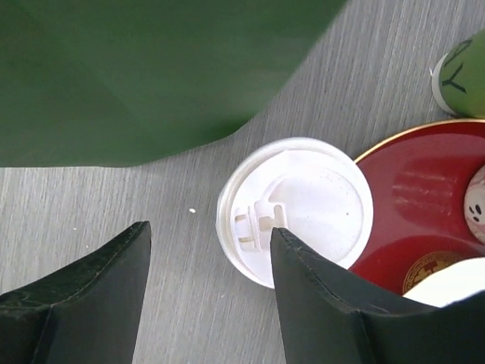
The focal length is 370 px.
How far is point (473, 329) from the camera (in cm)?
3.9
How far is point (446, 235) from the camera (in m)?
0.326
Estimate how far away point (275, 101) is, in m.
0.313
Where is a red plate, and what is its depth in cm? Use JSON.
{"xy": [420, 169], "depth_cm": 31.8}
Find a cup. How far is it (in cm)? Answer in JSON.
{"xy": [471, 76], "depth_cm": 26.3}
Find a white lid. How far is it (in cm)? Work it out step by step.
Position in the image: (300, 185)
Edge pixels: (217, 229), (368, 189)
Size in pixels = sqrt((368 - 217)^2 + (229 - 189)^2) = 156 px
True size: about 8.7 cm
Distance = focal length * true size / size in pixels = 370 * 8.7 / 156 = 20.6 cm
